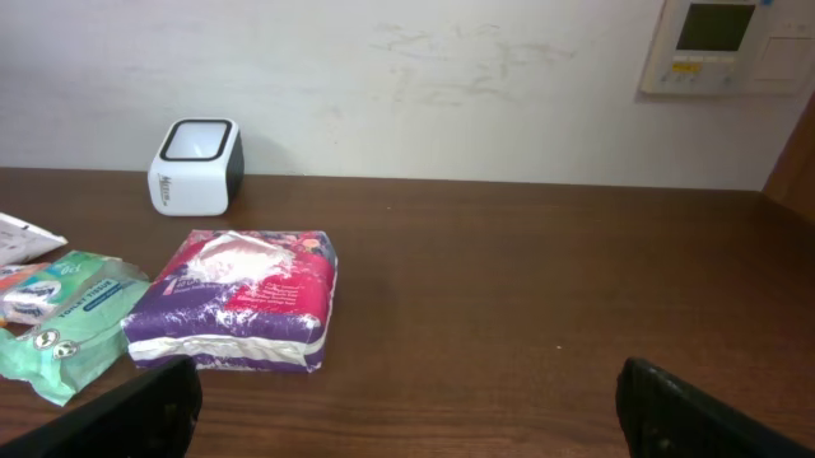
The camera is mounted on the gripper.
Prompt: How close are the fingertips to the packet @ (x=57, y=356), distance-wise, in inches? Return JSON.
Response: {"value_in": 11.2}

